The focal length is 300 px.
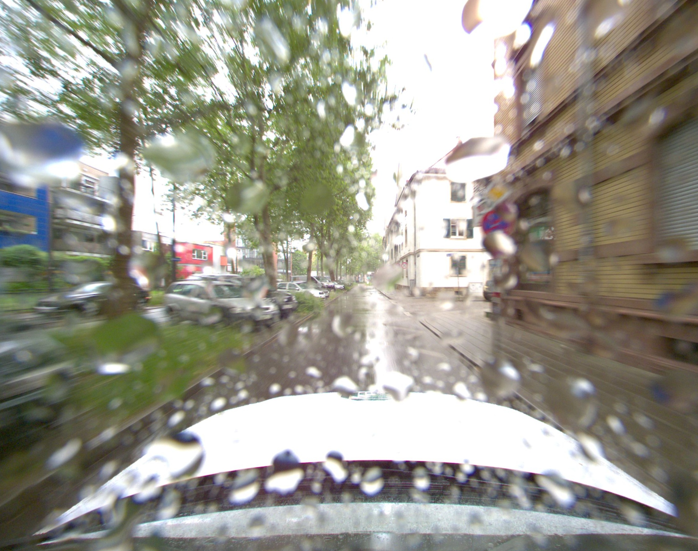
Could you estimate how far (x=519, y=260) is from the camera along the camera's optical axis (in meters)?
8.57

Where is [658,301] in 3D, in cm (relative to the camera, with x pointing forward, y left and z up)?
(433, -467, -38)

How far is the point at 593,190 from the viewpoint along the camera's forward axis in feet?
18.1

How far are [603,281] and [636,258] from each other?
35.1 inches

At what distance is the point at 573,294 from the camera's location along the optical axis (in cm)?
603

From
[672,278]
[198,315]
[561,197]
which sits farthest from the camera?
[198,315]

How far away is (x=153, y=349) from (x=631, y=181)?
8.43 m

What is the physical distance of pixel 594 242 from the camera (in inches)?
218

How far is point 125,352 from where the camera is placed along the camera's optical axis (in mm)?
5363

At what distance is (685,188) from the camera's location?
13.4ft

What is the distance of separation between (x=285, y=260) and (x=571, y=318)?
44.5 m

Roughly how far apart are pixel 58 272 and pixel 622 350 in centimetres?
3159

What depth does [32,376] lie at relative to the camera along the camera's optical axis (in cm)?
263

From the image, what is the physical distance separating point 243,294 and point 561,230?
316 inches

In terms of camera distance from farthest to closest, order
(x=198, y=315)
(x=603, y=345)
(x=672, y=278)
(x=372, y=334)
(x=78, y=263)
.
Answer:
(x=78, y=263), (x=198, y=315), (x=372, y=334), (x=603, y=345), (x=672, y=278)

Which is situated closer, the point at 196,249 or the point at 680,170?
the point at 680,170

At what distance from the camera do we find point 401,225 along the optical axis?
33.5m

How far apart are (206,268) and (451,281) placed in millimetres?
42370

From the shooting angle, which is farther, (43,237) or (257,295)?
(43,237)

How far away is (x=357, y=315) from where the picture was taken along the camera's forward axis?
1268 centimetres

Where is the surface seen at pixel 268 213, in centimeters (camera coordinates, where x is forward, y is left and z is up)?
(1679, 444, 340)

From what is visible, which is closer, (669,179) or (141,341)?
(669,179)

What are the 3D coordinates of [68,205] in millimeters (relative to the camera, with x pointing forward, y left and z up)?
(29017, 25984, 6349)
